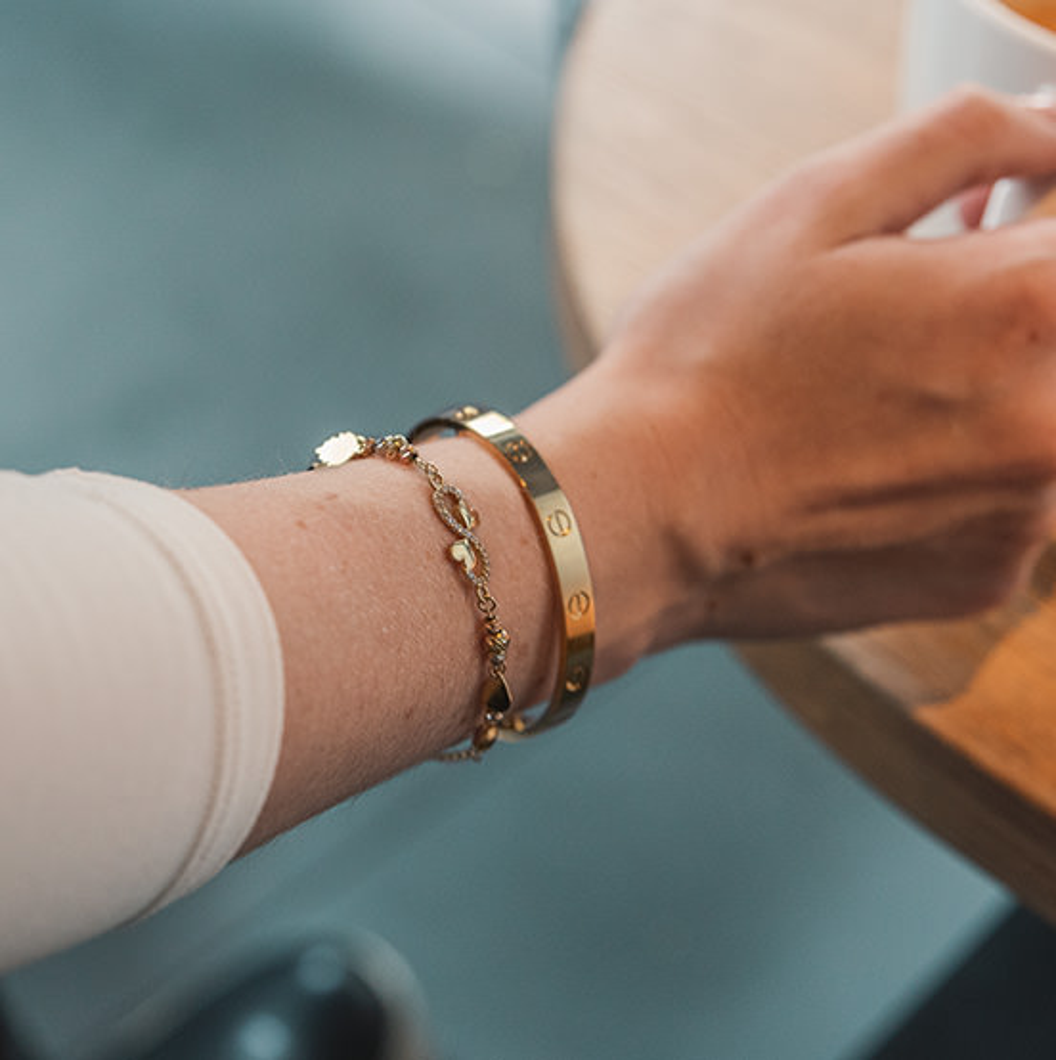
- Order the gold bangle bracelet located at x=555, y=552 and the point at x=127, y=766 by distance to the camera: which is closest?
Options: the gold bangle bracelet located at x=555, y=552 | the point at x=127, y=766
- the point at x=127, y=766
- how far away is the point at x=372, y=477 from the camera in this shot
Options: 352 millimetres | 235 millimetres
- 352 millimetres
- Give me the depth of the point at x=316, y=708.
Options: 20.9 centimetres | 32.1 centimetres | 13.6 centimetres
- 32.1 centimetres
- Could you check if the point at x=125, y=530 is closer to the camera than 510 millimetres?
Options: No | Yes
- Yes
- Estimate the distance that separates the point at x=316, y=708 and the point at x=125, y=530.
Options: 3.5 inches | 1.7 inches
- 1.7 inches
